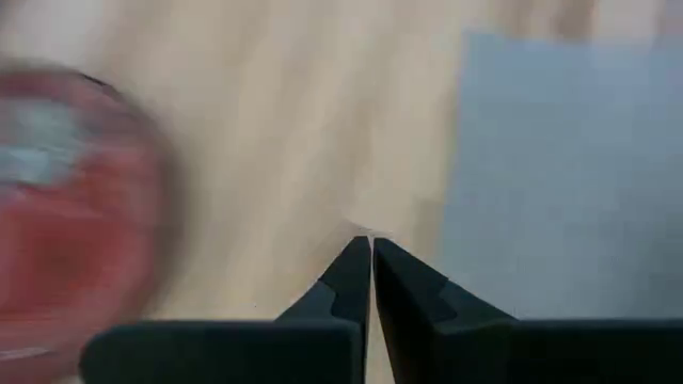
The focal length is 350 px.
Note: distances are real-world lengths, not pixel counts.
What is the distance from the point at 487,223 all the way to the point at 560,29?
0.163 m

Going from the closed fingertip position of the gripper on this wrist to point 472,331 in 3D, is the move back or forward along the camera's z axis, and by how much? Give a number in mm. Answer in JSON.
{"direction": "back", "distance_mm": 64}

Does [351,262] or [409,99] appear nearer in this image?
[351,262]

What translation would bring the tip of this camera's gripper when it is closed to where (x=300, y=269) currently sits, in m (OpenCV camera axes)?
(-0.039, 0.030, 0.119)

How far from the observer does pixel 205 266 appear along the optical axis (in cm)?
22.6

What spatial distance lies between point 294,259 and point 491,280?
0.133 metres

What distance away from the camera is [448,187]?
0.240m

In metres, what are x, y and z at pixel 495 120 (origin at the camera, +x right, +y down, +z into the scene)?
(0.109, -0.054, 0.249)

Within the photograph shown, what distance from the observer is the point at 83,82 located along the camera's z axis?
9.24 inches

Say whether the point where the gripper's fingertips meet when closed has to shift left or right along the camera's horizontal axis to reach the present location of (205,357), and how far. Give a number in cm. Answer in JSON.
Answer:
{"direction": "left", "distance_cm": 2.4}

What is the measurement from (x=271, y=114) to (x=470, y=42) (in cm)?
15.7

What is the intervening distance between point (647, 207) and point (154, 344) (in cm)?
31.5

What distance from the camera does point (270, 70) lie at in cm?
24.8

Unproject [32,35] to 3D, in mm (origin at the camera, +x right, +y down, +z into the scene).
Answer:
(-222, -113, 244)

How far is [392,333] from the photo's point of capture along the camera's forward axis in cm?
8.4

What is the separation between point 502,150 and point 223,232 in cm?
20.2

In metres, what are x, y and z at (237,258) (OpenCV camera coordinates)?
(-0.071, 0.042, 0.228)

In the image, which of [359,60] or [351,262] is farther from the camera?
[359,60]

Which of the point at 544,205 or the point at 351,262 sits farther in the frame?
the point at 544,205

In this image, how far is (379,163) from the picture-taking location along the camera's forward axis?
0.241 meters

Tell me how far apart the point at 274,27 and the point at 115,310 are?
22.0 cm

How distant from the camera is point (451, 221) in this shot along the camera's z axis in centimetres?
23.7

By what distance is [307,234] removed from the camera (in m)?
0.232

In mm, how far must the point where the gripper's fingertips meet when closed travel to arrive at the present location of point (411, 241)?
130

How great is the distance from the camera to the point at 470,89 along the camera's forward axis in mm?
252
